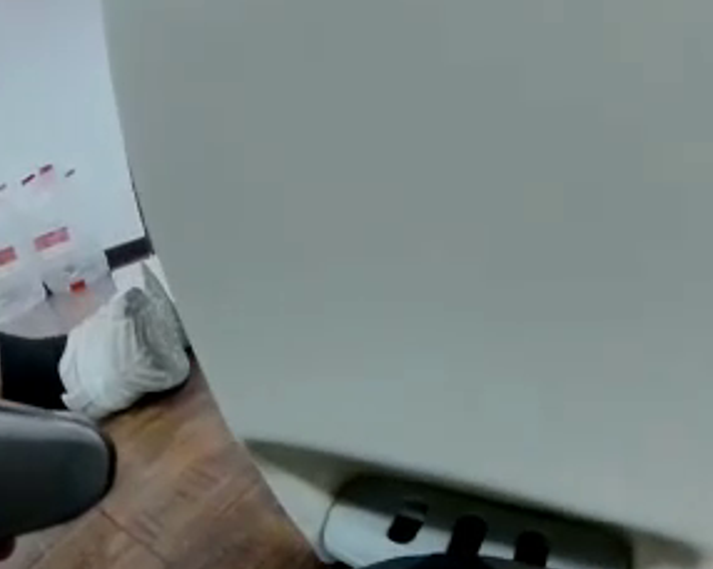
am i right that the surface at column 228, row 495 is further from camera than the surface at column 275, row 462 yes
For this image, determine the depth of the surface at column 190, row 540. Reply in plain English. The surface at column 190, row 540 is at a depth of 7.2 in.
The surface at column 307, row 505 is less than 10 in from camera, true? yes
How much depth separates the surface at column 280, row 465 from the surface at column 120, row 460? Reply in plain English. Along the optical axis, the surface at column 120, row 460 is offset behind the surface at column 280, row 465 by 6.0 in.
what is distance of the surface at column 218, row 547 to the camera
Reply in plain English. Looking through the camera, the surface at column 218, row 547 is about 6.9 in away.
